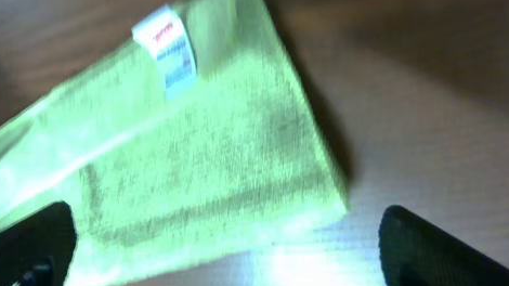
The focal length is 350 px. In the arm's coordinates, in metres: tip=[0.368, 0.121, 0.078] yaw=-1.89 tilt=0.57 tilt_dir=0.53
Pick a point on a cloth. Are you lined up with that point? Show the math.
Cloth: pixel (194, 176)
Spot straight below the gripper: (297, 167)
Gap right in the image: about -0.058 m
Gap up in the image: about -0.013 m
Image right, in the arm's axes = (cos(yaw), sin(yaw)) = (cos(-1.89), sin(-1.89)) = (-0.314, -0.949)
Image up, in the arm's axes = (-sin(yaw), cos(yaw)) = (0.949, -0.314)
Move = gap right * image right + gap up * image up = -0.058 * (-0.314, -0.949) + (-0.013) * (0.949, -0.314) = (0.006, 0.059) m
New position = tip + move = (0.368, 0.121) + (0.006, 0.059) = (0.374, 0.180) m
Distance to move = sqrt(0.006^2 + 0.059^2) = 0.059 m
Lined up (within 0.02 m)? 0.059 >= 0.02, so no
